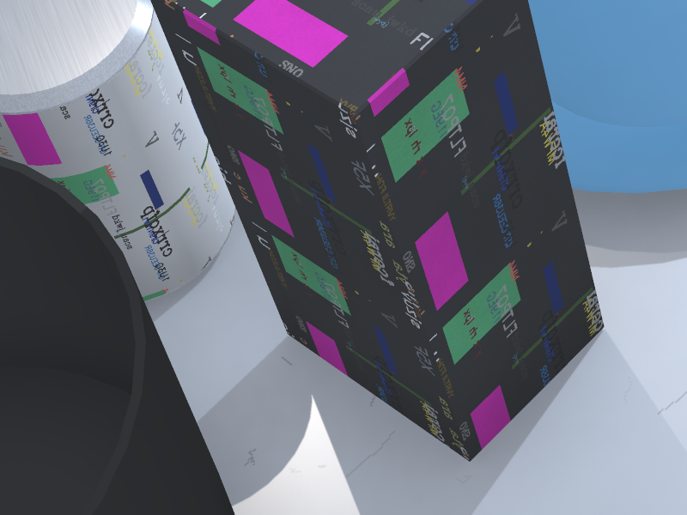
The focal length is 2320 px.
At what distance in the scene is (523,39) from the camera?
0.645 meters

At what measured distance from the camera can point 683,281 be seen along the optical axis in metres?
0.759

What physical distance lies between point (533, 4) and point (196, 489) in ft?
0.842

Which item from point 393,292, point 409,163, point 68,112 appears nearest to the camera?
point 409,163

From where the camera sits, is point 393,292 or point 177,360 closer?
point 393,292

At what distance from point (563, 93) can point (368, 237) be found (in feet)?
0.585

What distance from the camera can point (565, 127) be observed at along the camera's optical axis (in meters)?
0.801

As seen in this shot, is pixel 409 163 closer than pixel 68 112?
Yes

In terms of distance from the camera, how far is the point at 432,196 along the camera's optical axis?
0.650m

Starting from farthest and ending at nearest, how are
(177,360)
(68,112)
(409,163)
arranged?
(177,360), (68,112), (409,163)

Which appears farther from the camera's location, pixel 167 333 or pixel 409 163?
pixel 167 333

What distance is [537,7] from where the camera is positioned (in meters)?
0.846

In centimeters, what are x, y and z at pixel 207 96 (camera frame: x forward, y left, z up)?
(67.9, 4.0, 4.7)

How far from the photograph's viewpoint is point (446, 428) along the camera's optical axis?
2.388 feet

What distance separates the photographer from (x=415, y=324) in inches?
26.87

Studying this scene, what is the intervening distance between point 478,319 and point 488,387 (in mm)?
31

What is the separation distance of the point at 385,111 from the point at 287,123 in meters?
0.041

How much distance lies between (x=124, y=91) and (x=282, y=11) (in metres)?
0.110

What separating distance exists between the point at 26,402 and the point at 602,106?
8.81 inches

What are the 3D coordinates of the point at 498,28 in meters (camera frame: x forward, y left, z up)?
(0.634, -0.042, 0.063)

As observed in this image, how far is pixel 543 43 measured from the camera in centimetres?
83.4

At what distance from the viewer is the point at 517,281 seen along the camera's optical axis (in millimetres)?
703

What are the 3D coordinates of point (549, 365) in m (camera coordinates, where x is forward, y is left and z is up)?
(0.740, -0.066, -0.034)
